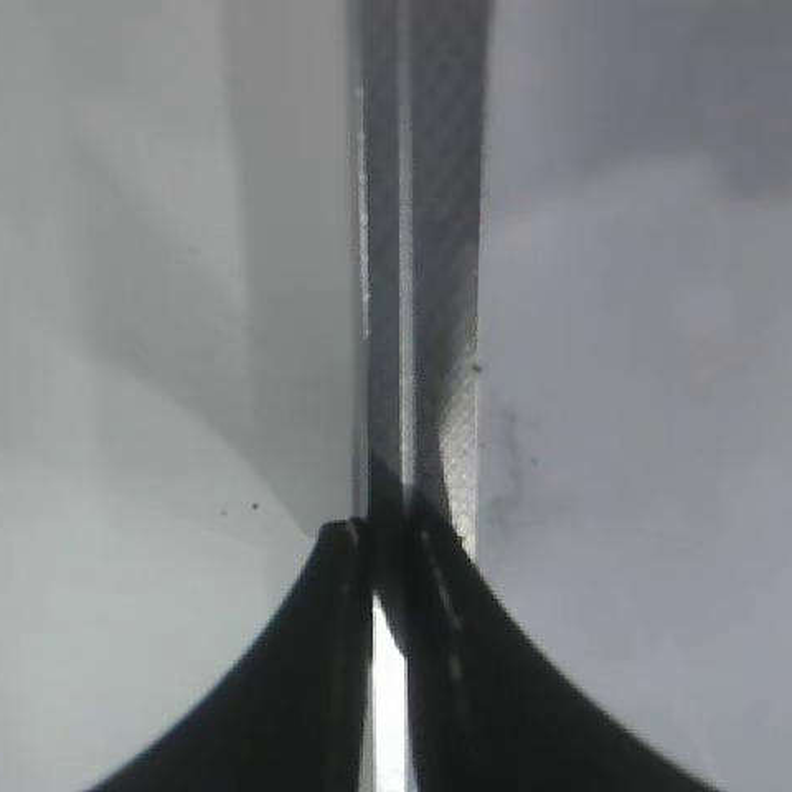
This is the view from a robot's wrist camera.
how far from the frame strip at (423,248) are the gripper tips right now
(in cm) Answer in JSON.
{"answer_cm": 5.3}

